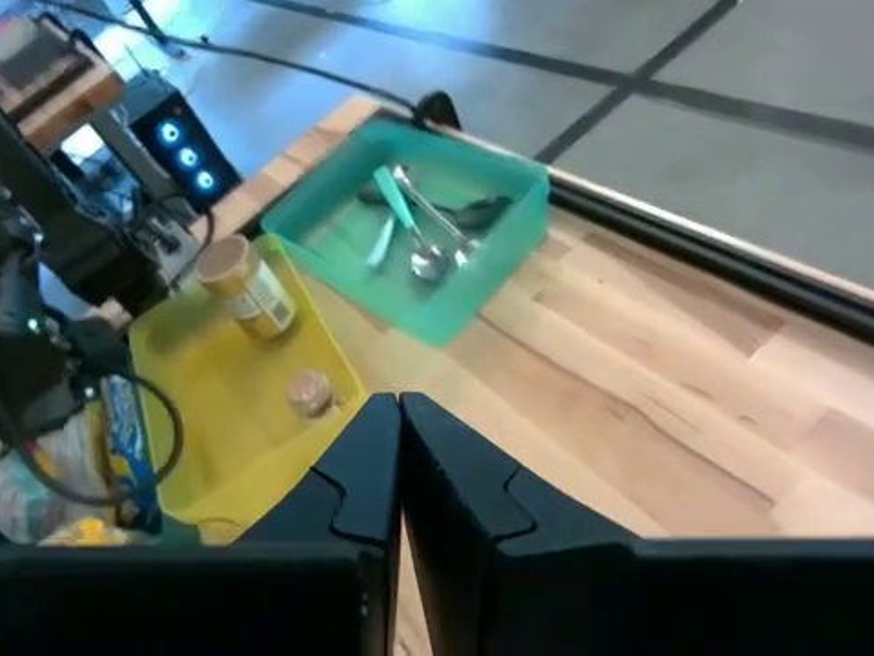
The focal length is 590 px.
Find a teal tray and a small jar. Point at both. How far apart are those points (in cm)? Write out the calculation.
Teal tray: pixel (325, 225), depth ≈ 70.4 cm
Small jar: pixel (235, 274), depth ≈ 54.0 cm
Offset across the image ≈ 10.3 cm
Depth offset = 70.4 − 54.0 = 16.4 cm
Distance = √(offset across the image² + depth offset²) = √(10.3² + 16.4²) = 19.4 cm
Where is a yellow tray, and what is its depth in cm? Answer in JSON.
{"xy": [223, 372], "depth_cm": 62.5}
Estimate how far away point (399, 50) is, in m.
2.77
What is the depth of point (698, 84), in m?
1.83
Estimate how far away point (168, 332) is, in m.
0.66
